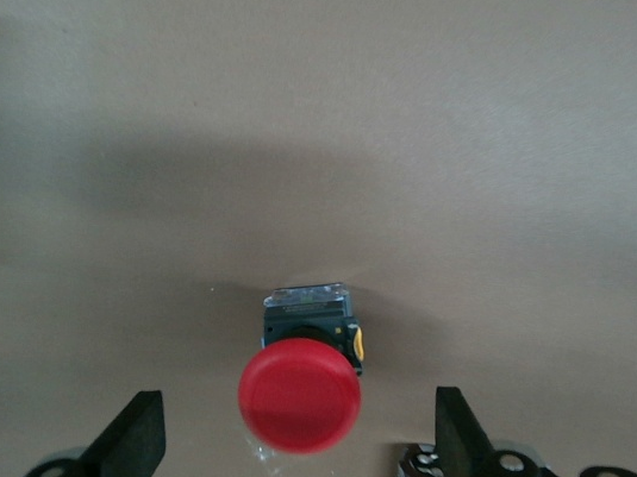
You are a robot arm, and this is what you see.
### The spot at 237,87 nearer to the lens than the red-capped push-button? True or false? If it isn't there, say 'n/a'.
false

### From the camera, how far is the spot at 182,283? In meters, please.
0.218

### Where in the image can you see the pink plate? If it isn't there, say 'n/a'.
n/a

